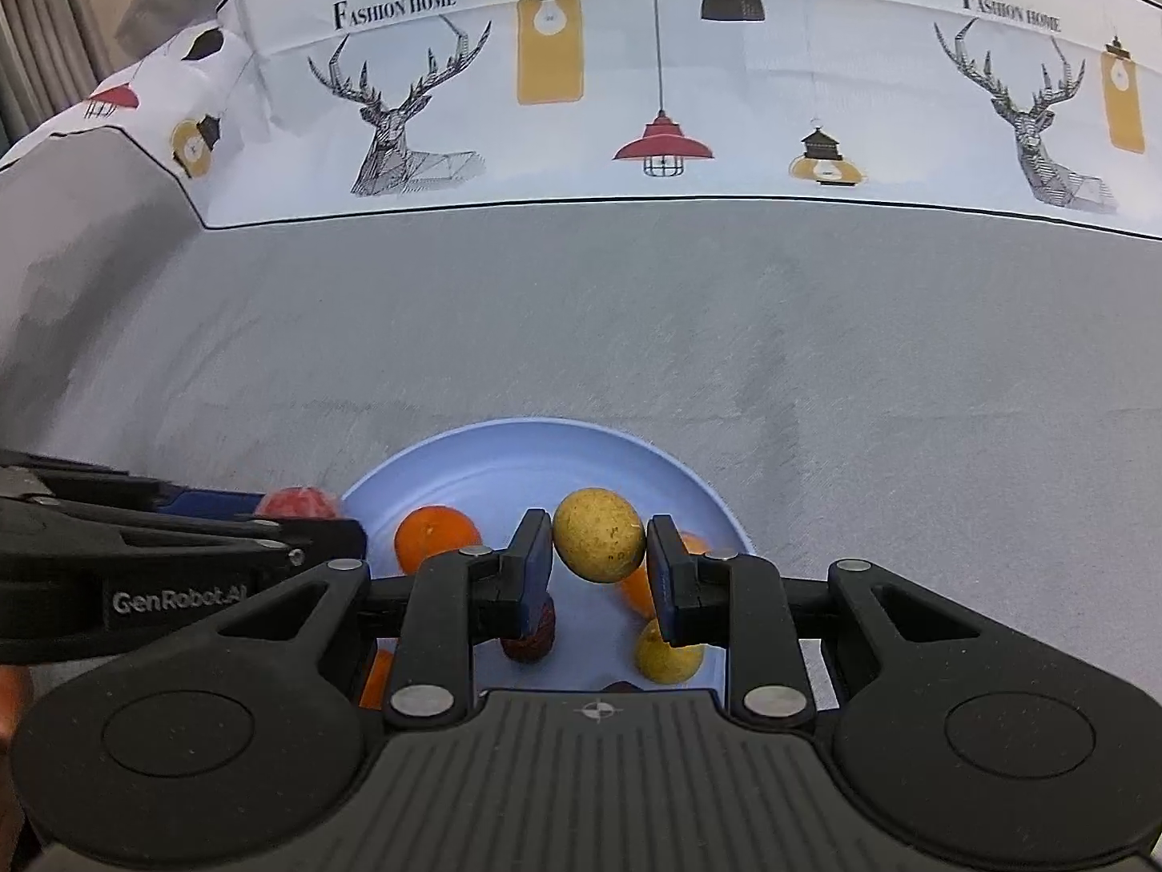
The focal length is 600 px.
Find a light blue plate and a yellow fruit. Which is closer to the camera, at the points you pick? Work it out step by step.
Light blue plate: pixel (496, 470), depth ~ 27.5 cm
Yellow fruit: pixel (598, 534), depth ~ 14.0 cm
Compare the depths: 14.0 < 27.5
Answer: yellow fruit
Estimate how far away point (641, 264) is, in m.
0.39
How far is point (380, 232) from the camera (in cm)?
43.8
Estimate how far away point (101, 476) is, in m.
0.14
